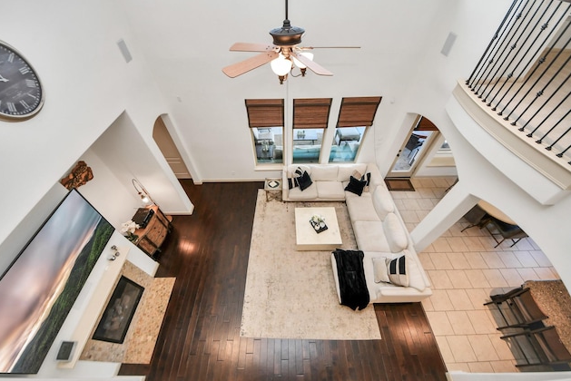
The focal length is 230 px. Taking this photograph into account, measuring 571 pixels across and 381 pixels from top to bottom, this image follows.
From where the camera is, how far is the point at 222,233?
566 centimetres

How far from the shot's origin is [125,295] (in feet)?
13.9

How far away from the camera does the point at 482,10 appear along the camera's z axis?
10.8 feet

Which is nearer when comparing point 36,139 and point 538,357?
point 36,139

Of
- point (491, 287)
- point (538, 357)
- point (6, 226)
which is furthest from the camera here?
point (491, 287)

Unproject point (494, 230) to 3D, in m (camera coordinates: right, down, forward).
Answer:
(4.93, 0.96, 5.53)

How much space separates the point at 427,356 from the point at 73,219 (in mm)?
5832

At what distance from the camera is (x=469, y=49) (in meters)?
3.54

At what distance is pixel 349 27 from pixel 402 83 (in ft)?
5.57

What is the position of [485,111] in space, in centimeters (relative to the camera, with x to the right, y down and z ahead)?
(241, -96, 282)

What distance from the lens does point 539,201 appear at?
237 cm

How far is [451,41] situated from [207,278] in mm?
6226

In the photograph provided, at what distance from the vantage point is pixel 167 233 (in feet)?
18.1

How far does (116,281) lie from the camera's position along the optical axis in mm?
3972

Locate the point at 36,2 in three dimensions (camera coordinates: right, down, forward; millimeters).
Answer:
(-2715, -2054, 2552)

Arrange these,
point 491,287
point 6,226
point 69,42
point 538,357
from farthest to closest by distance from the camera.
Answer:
point 491,287 > point 538,357 > point 69,42 > point 6,226

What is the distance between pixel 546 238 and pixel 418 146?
4680mm

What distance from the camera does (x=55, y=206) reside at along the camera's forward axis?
306 cm

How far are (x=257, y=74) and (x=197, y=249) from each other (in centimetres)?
403

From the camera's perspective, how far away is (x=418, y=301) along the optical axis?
449cm

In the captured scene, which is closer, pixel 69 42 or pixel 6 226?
pixel 6 226

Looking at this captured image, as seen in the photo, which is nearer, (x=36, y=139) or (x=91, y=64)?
(x=36, y=139)

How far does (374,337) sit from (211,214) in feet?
14.6
